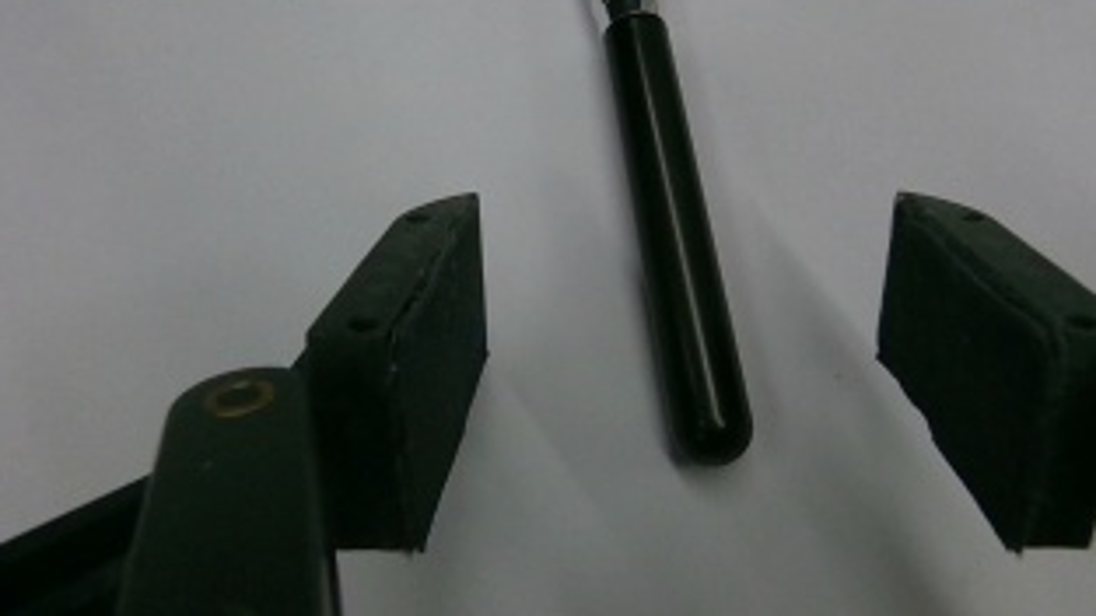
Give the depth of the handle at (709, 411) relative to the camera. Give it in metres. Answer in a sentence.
Measured from the camera, the handle at (709, 411) is 0.106 m away.
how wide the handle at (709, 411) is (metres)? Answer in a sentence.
Edge to edge, the handle at (709, 411) spans 0.010 m.
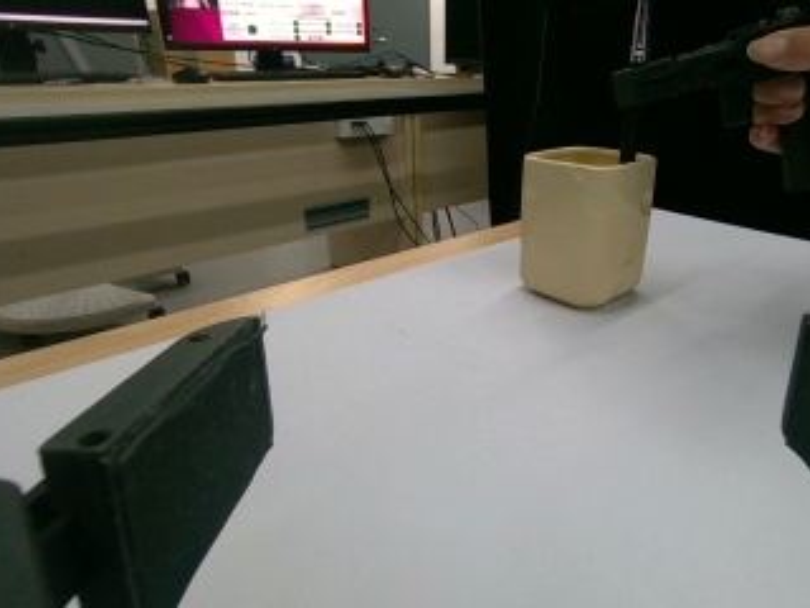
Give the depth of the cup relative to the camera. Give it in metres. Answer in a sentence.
Measured from the camera, the cup is 0.382 m away.
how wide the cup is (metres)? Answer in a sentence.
Edge to edge, the cup spans 0.096 m.
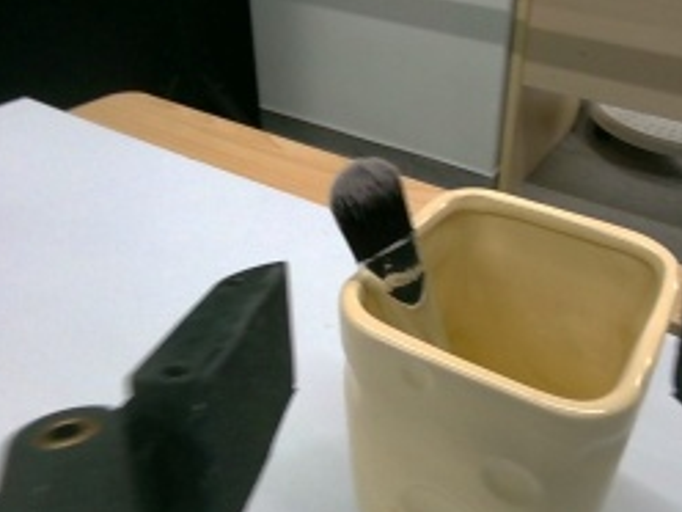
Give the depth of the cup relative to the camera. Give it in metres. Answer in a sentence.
Measured from the camera, the cup is 0.137 m away.
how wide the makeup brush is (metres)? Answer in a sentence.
Edge to edge, the makeup brush spans 0.018 m.
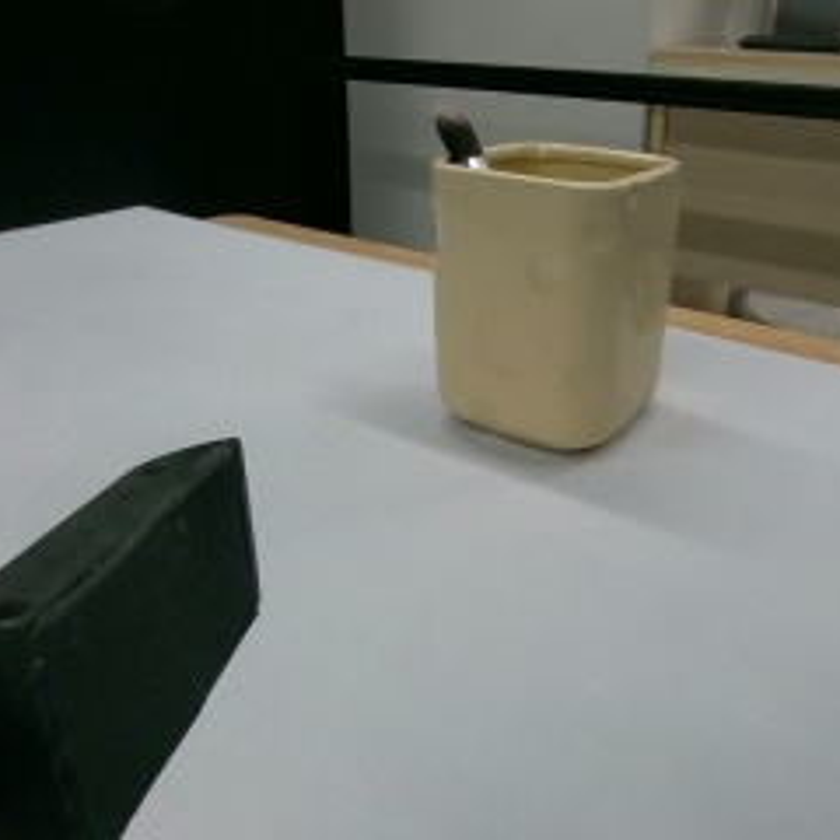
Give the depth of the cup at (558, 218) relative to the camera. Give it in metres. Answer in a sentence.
Measured from the camera, the cup at (558, 218) is 0.260 m away.
